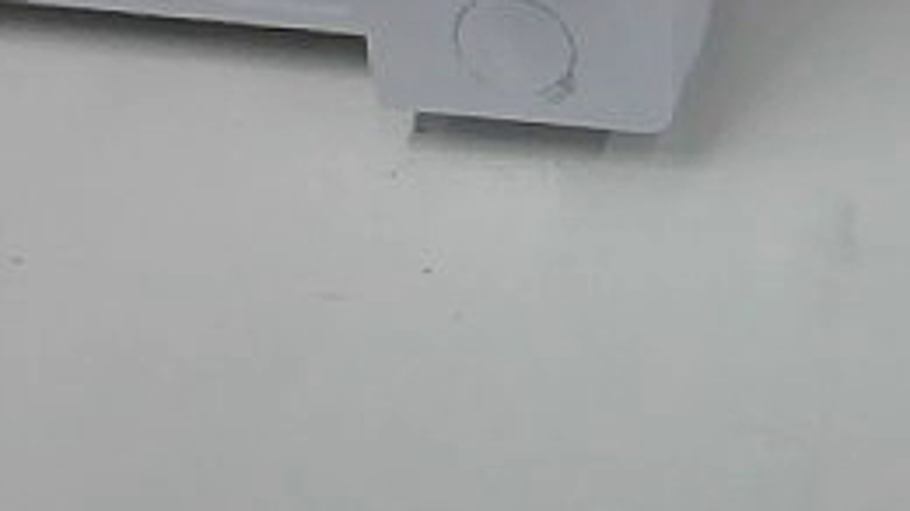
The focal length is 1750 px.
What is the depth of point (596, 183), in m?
0.53
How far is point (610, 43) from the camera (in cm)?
50.2
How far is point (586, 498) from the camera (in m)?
0.44
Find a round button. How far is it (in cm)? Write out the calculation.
Position in the image: (516, 47)
Edge pixels: (456, 24), (572, 63)
Size in pixels = sqrt((572 - 456)**2 + (63 - 24)**2) = 122 px
Physical size ~ 3.5 cm
Distance = focal length * physical size / size in pixels = 1750 * 3.5 / 122 = 50.2 cm
